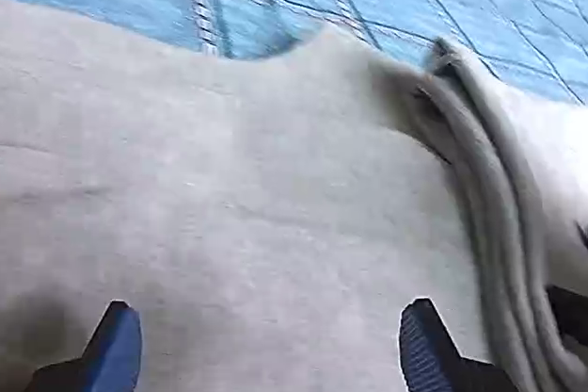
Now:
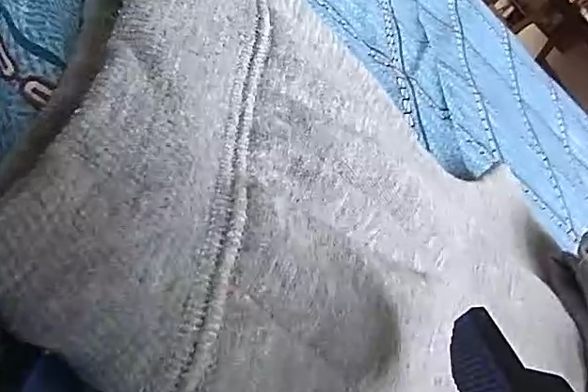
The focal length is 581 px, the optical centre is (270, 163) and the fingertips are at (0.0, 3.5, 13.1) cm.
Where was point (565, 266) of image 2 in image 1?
[423, 96]
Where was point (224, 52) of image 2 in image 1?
out of view
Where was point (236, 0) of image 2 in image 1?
out of view
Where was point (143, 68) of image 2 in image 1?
out of view
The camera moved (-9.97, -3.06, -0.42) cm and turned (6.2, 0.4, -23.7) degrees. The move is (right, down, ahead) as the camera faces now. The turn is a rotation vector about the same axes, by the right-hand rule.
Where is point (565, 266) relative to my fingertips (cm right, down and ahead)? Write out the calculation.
Match in image 1: (423, 96)
Lens distortion: too large to triangulate
Depth: about 32.1 cm
Right of the camera: about 18.2 cm
Down from the camera: about 6.3 cm
From the fingertips = (right, down, depth) - fingertips = (18.2, 6.3, 32.1) - (0.0, 3.5, 13.1) = (18.2, 2.8, 19.0) cm
Between the fingers? no
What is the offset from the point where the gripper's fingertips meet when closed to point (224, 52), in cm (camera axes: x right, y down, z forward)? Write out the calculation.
Match in image 1: out of view, so can't triangulate
Depth: about 14.9 cm
Right of the camera = (x - centre x) * depth / focal length = (224 - 270) * 14.9 / 581 = -1.2 cm
Down from the camera = (y - centre y) * depth / focal length = (52 - 163) * 14.9 / 581 = -2.8 cm
From the fingertips = (right, down, depth) - fingertips = (-1.2, -2.8, 14.9) - (0.0, 3.5, 13.1) = (-1.2, -6.3, 1.8) cm
Between the fingers? no
